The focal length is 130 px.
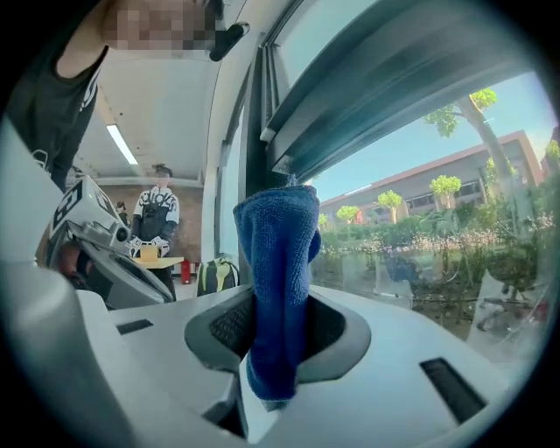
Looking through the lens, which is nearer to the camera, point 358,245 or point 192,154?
point 358,245

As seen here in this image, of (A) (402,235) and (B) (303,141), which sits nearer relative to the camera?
(A) (402,235)

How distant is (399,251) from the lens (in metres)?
0.153

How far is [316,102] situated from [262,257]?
215 millimetres

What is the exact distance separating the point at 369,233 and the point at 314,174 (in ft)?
0.552

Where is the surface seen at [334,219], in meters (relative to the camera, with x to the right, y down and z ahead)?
(0.109, -0.004, 0.253)

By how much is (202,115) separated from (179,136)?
29.56 inches

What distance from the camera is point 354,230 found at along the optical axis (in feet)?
0.714

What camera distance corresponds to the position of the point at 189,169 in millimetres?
3047

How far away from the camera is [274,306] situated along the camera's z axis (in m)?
0.076

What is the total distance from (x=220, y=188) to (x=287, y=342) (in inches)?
81.25

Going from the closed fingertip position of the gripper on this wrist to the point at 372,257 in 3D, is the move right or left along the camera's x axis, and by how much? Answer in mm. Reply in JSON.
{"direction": "right", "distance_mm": 159}

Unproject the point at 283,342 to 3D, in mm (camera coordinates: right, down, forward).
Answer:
(2, 86, 74)

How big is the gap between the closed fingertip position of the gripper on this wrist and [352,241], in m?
0.180

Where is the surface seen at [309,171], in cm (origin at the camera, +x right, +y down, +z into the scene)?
(6.3, -10.9, 27.4)

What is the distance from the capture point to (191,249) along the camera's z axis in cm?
300.8

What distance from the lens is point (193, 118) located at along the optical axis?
1676 mm

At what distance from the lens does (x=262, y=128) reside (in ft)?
0.877

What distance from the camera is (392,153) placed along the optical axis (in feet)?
0.499

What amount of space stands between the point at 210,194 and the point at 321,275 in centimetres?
291.5

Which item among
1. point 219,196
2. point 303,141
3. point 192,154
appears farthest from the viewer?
point 192,154

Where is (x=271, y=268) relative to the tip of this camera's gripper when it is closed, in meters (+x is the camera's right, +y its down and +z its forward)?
(0.002, -0.024, -0.028)

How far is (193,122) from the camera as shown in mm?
1763

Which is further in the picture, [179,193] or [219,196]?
[179,193]

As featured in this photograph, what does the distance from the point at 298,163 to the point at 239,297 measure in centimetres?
27.6

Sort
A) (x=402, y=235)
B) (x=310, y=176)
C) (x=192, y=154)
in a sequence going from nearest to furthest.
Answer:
(x=402, y=235)
(x=310, y=176)
(x=192, y=154)

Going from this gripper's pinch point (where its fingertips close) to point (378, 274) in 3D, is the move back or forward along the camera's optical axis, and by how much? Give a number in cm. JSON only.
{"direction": "forward", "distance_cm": 7.1}
